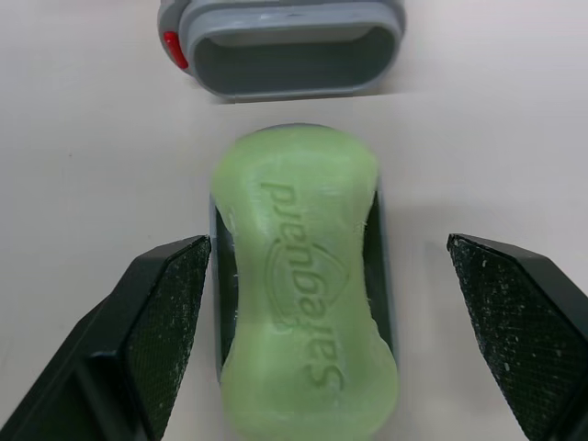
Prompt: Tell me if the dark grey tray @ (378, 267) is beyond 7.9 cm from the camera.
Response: yes

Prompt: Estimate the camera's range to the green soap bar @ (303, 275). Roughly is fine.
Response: approx. 9 cm

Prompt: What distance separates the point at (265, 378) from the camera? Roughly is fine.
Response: approx. 8 cm

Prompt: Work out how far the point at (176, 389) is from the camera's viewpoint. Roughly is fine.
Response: approx. 8 cm

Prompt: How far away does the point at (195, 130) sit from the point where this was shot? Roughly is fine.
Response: approx. 13 cm

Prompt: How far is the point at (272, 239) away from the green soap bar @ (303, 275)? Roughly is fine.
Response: approx. 1 cm

